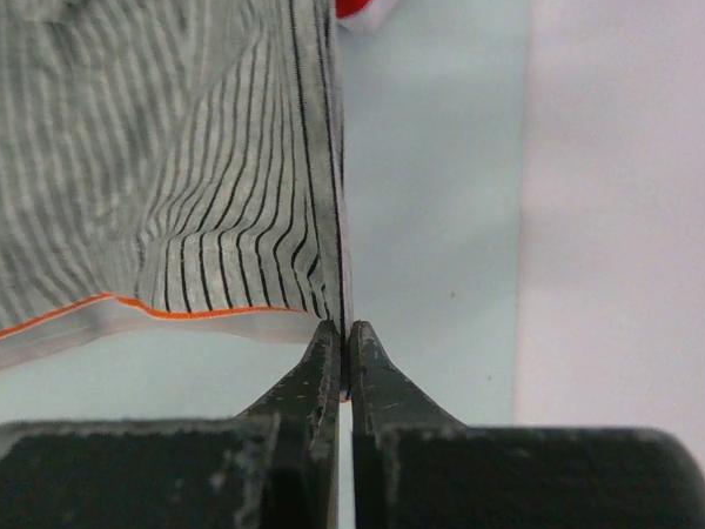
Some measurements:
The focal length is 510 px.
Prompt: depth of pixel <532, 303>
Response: approx. 50.4 centimetres

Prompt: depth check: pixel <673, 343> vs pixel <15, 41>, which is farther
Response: pixel <673, 343>

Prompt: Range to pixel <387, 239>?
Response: approx. 36.0 centimetres

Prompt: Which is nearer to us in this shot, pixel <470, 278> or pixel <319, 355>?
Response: pixel <319, 355>

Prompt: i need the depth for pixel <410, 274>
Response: approx. 38.6 centimetres

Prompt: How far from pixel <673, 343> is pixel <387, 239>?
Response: approx. 26.0 centimetres

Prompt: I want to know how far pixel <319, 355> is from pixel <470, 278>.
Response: approx. 35.3 centimetres

